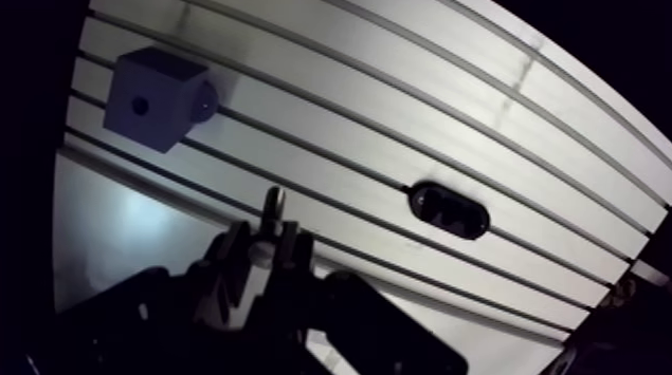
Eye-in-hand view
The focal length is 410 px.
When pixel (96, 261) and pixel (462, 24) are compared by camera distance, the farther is pixel (96, 261).
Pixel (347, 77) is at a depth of 0.39 m.
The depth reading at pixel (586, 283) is 0.50 m.
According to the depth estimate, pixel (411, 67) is 0.39 m from the camera.
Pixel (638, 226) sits 0.46 m from the camera.
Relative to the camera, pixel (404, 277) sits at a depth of 0.50 m.
